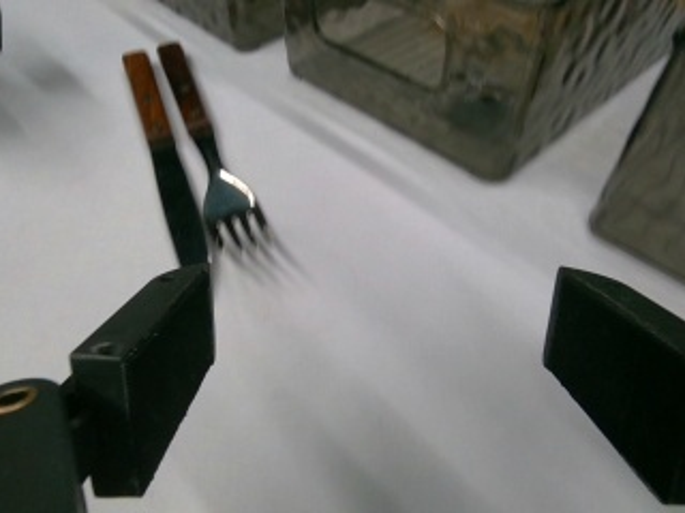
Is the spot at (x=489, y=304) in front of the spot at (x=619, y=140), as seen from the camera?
yes
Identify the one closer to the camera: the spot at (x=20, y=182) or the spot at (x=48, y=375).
the spot at (x=48, y=375)
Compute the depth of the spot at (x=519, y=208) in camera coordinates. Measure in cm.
19.7 cm
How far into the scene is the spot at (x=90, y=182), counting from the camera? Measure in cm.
22.1 cm
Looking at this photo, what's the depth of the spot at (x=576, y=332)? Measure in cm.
8.9 cm
